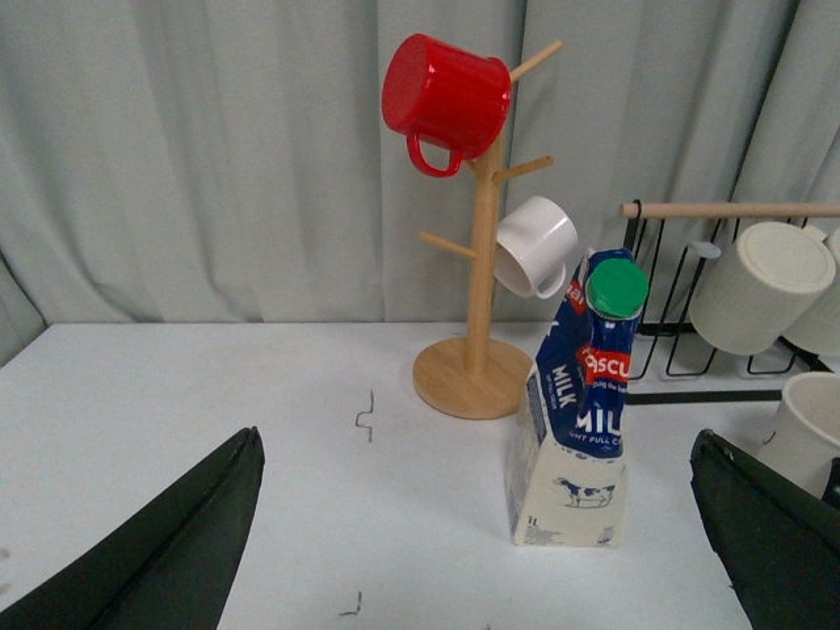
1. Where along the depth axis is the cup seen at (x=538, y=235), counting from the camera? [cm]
45.1 cm
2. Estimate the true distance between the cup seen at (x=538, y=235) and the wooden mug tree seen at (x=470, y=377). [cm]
15.2 cm
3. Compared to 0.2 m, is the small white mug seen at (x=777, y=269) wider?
no
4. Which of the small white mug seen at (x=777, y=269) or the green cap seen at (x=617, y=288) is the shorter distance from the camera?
the green cap
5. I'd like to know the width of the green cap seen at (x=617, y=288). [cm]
3.0 cm
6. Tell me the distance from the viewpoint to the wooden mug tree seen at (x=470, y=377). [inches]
20.2 in
